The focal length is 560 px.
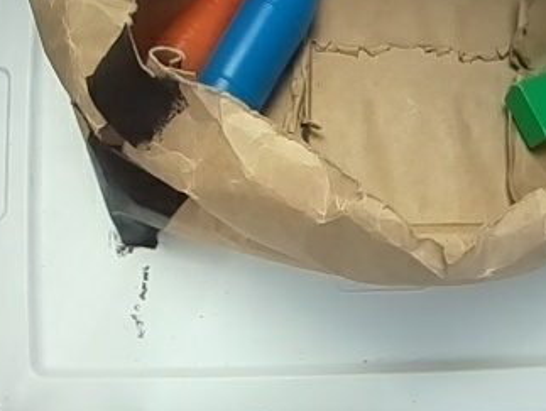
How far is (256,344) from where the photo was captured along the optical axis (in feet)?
0.882

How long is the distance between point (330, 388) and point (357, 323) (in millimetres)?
34

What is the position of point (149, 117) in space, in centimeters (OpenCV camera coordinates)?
(-3.9, -2.8, 18.4)

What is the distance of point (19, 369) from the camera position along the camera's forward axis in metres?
0.273

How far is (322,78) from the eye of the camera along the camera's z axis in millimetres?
296

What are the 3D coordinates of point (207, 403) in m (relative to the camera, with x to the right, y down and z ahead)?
(-0.033, 0.095, 0.264)

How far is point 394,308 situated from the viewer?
10.57 inches

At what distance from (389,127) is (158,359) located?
16.4 centimetres

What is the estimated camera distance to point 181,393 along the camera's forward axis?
0.265 m

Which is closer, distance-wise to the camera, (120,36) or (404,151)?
(120,36)

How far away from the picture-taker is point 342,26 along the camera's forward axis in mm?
302

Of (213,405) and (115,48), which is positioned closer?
(115,48)

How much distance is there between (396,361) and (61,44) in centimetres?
19.5

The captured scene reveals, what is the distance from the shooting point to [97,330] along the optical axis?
0.275m

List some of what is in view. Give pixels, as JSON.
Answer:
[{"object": "paper bag", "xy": [343, 213]}]

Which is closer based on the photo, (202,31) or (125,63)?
(125,63)

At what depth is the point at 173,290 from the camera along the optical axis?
27.7 centimetres

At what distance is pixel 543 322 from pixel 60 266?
0.244 meters
